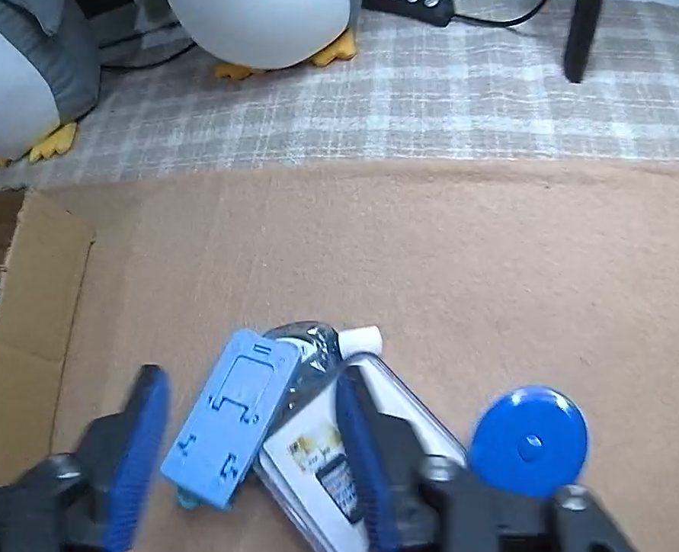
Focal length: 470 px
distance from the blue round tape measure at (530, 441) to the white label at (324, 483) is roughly 8 cm
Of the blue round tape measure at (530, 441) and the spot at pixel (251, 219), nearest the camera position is the blue round tape measure at (530, 441).
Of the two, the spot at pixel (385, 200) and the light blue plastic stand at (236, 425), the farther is the spot at pixel (385, 200).
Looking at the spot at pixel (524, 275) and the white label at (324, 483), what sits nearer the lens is the white label at (324, 483).
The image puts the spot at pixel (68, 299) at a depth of 26 cm.
